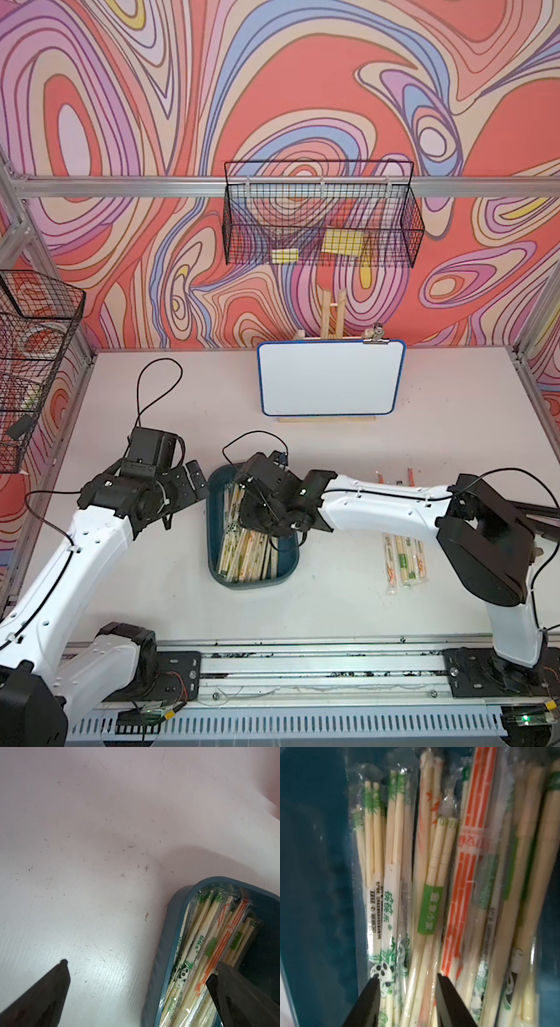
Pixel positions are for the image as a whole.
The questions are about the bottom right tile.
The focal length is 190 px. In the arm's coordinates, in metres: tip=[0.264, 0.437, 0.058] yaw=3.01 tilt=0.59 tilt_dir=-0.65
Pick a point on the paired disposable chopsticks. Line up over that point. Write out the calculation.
Paired disposable chopsticks: pixel (442, 854)
Going straight down, the gripper lands at: (436, 957)
Offset right in the image: about 0.003 m
Offset up in the image: about 0.060 m
Image right, in the arm's axes = (cos(yaw), sin(yaw)) = (cos(3.01), sin(3.01)) = (-0.991, 0.131)
Image up, in the arm's axes = (-sin(yaw), cos(yaw)) = (-0.131, -0.991)
Move = offset right * image right + offset up * image up = 0.003 * (-0.991, 0.131) + 0.060 * (-0.131, -0.991) = (-0.011, -0.059) m
Target = tip + move = (0.264, 0.437) + (-0.011, -0.059) = (0.253, 0.378) m
Distance to move = sqrt((-0.011)^2 + (-0.059)^2) = 0.060 m
Already lined up (within 0.02 m)? 0.060 >= 0.02, so no
